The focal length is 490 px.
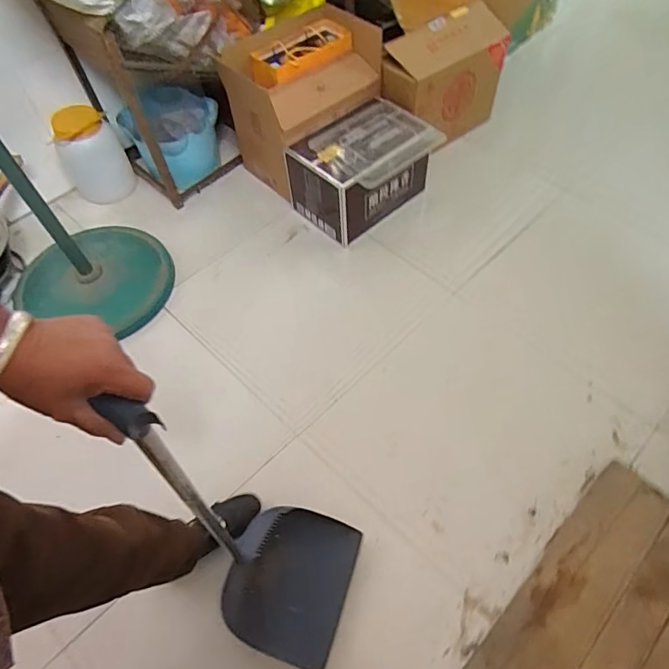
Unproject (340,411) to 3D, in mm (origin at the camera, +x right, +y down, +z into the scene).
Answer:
(18, 192, 1198)

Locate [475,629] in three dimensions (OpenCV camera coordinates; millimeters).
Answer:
(274, 569, 910)

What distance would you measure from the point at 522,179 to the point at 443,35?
1.737 ft

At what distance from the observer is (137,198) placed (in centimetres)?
176.5

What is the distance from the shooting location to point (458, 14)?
5.185 feet

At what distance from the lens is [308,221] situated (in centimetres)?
158.5

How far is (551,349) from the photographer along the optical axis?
1273 mm

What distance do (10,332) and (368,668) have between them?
35.78 inches

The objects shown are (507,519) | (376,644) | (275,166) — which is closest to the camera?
(376,644)

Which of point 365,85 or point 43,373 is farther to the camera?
point 365,85

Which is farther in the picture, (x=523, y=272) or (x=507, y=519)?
(x=523, y=272)

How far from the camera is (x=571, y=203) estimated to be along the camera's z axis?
5.295 ft

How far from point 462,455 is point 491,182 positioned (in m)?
1.026

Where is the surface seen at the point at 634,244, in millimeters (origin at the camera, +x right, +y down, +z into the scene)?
(941, -282, 1487)

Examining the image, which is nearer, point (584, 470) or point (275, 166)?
point (584, 470)

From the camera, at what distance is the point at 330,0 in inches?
65.40

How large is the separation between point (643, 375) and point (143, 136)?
1.622 metres

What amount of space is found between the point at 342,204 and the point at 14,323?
4.012 feet

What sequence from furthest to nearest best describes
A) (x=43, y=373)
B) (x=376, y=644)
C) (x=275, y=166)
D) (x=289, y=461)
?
1. (x=275, y=166)
2. (x=289, y=461)
3. (x=376, y=644)
4. (x=43, y=373)

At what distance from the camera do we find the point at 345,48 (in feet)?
5.136

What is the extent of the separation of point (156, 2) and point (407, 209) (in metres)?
0.872

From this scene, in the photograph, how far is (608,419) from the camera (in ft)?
3.799

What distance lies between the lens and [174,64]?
1.402 meters
